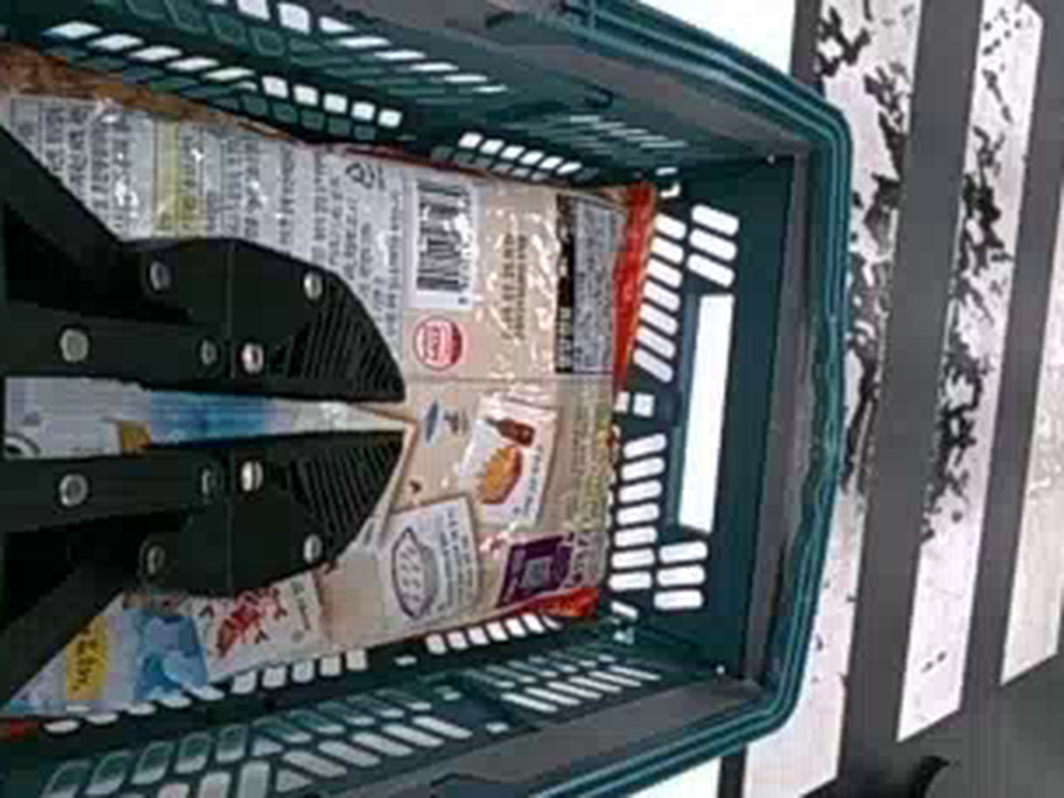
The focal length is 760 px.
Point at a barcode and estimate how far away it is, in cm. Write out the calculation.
Pixel: (446, 222)
Edges: (444, 183), (444, 292)
Span in pixels = 292 - 183 = 109 px
True span ≈ 3.2 cm
Depth = focal length * true span / span in pixels = 760 * 3.2 / 109 = 22.3 cm
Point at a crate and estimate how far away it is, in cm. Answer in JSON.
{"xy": [467, 733], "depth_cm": 21.4}
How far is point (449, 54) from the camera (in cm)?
18.5
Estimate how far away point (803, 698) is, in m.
1.93
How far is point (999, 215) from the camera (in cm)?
233.1
